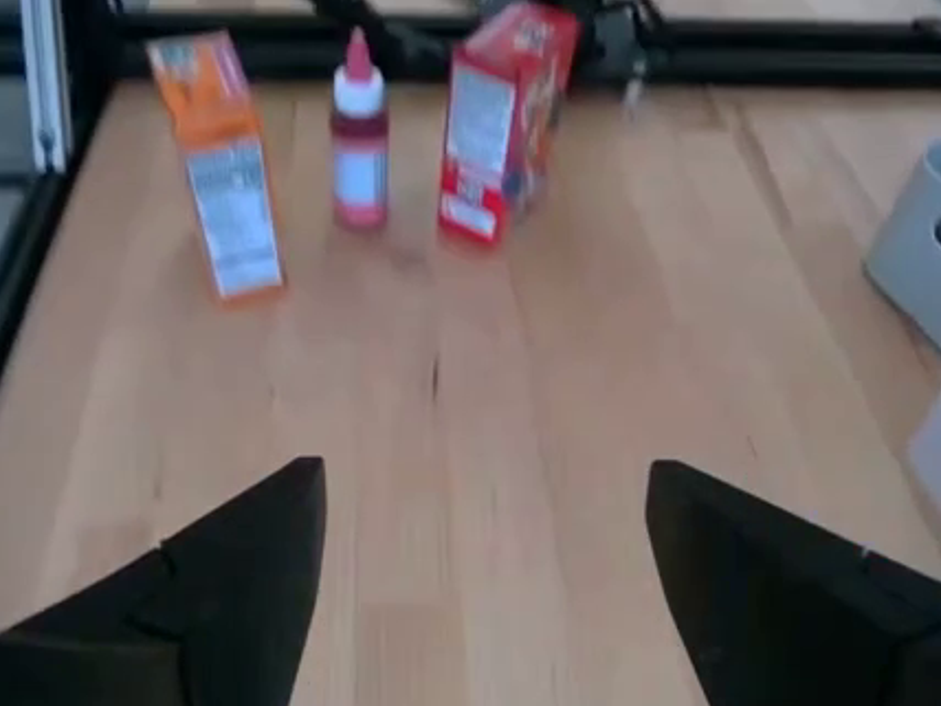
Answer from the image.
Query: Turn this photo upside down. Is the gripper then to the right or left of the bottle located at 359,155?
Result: left
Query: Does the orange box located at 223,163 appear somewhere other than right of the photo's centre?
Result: yes
